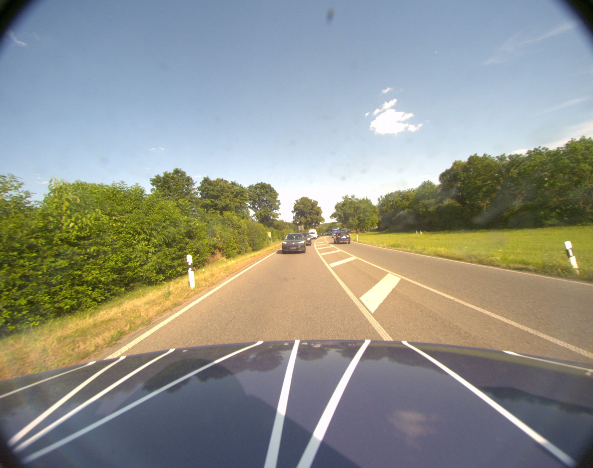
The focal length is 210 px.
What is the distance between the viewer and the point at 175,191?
42.4 metres

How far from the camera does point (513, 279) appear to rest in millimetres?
6412

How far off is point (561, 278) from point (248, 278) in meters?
9.70

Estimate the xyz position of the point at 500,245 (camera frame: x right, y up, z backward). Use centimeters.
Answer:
(1593, -75, -1637)

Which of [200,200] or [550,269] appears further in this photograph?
[200,200]

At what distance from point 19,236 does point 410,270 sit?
10866 mm

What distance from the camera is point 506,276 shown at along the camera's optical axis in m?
6.82

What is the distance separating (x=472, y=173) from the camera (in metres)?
56.7

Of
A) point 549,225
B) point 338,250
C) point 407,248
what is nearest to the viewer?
point 407,248

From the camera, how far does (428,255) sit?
12167mm

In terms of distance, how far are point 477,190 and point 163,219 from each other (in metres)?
60.5

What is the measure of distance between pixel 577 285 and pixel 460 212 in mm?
57870

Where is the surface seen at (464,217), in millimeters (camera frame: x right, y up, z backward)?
(41169, 4529, -51308)

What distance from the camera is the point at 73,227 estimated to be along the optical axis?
5000 mm

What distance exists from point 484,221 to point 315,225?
48.2 metres

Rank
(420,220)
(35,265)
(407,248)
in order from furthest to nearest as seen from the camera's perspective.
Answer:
(420,220), (407,248), (35,265)

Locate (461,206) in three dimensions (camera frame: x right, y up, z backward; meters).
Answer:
(48.14, 8.69, -61.04)

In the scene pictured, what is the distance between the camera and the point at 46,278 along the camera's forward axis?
13.6 ft

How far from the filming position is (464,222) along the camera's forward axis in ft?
168

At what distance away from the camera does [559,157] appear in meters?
30.5

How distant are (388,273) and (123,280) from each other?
865 cm

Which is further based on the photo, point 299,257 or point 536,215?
point 536,215

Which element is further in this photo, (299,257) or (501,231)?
(501,231)
